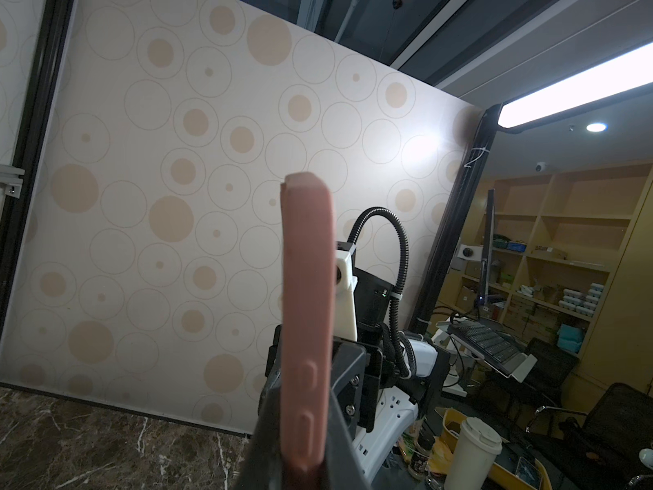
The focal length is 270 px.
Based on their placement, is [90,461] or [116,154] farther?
[116,154]

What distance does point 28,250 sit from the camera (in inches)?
22.44

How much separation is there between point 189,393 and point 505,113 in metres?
1.017

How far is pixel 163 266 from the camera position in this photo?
0.642 metres

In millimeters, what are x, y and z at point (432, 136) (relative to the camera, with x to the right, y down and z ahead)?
(271, -267, 757)

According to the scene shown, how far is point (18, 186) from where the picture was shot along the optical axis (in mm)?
526

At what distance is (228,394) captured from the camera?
2.356 ft

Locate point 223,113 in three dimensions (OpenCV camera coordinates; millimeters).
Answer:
(-250, -293, 632)

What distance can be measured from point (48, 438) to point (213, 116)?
707 mm

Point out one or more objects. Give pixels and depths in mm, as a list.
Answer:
- pink phone case (305, 297): 57 mm

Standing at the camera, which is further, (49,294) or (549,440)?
(549,440)

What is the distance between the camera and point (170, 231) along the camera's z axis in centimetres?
63.6

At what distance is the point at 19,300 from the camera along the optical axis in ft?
1.890

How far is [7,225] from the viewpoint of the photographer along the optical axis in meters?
0.531

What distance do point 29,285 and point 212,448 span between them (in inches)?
22.19

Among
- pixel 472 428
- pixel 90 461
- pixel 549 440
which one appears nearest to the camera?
pixel 90 461

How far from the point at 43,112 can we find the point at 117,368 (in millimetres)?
581

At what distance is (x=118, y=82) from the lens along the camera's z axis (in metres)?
0.576
